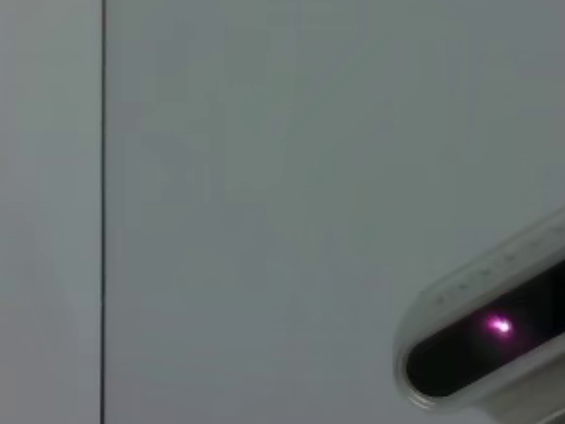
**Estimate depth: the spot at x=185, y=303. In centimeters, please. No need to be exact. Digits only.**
82

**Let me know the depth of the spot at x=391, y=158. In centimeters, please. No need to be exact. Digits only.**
81

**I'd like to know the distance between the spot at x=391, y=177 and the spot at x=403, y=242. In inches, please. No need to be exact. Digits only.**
2

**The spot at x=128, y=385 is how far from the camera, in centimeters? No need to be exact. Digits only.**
82

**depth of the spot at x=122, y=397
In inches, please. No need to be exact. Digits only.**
32

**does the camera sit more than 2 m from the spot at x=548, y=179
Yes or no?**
No.

